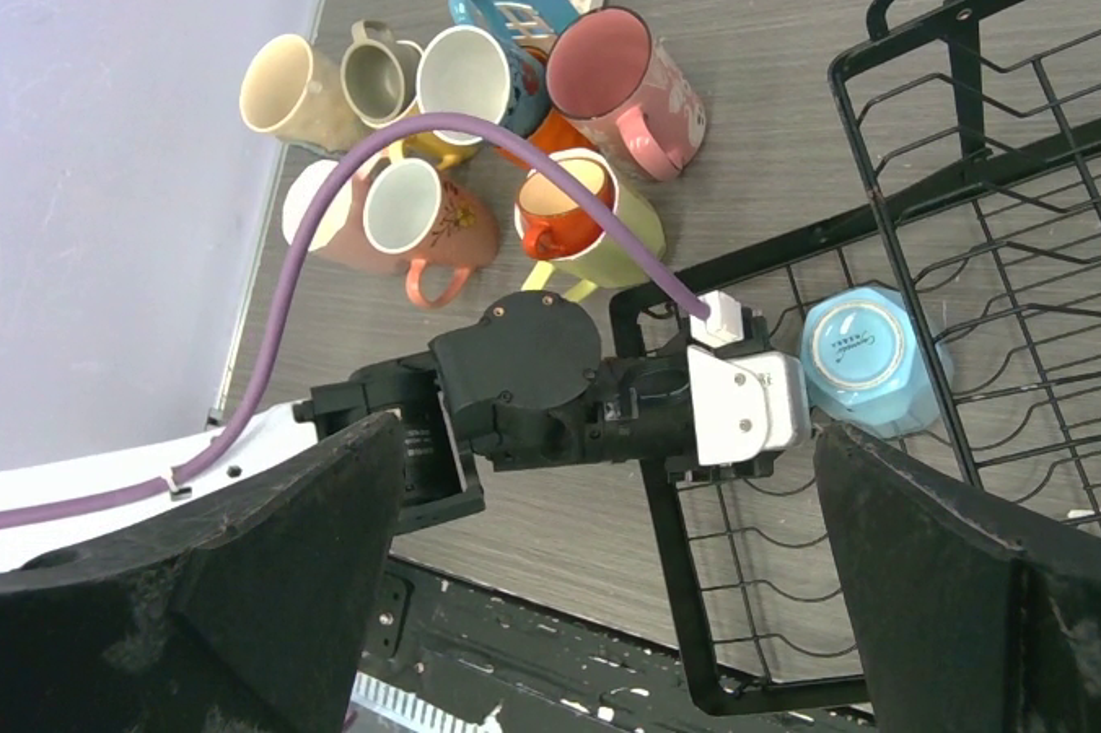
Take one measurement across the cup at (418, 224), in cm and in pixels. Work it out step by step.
Actual span ≈ 11.3 cm
Endpoints: (374, 179), (469, 275)
Span in pixels = √((469 - 374)² + (275 - 179)²) = 135 px
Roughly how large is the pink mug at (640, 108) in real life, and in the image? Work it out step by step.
Actual span ≈ 13.1 cm
Endpoints: (568, 30), (688, 160)
Span in pixels = √((688 - 568)² + (160 - 30)²) = 177 px
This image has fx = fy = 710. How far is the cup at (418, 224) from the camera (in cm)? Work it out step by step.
Distance from the camera = focal length × actual span / span in pixels = 710 × 11.3 / 135 = 59.4 cm
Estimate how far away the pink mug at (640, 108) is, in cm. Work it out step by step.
Distance from the camera = focal length × actual span / span in pixels = 710 × 13.1 / 177 = 52.5 cm
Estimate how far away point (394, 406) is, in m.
0.342
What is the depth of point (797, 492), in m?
0.476
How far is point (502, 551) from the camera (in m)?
0.592
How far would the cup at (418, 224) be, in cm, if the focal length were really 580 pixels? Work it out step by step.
Distance from the camera = focal length × actual span / span in pixels = 580 × 11.3 / 135 = 48.5 cm
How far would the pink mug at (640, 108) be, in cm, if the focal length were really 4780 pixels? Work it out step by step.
Distance from the camera = focal length × actual span / span in pixels = 4780 × 13.1 / 177 = 353.8 cm
